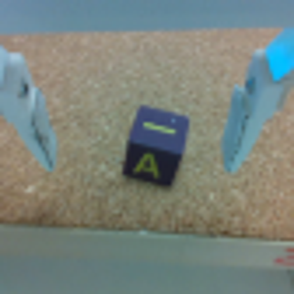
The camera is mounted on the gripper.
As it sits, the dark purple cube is 36 millimeters tall.
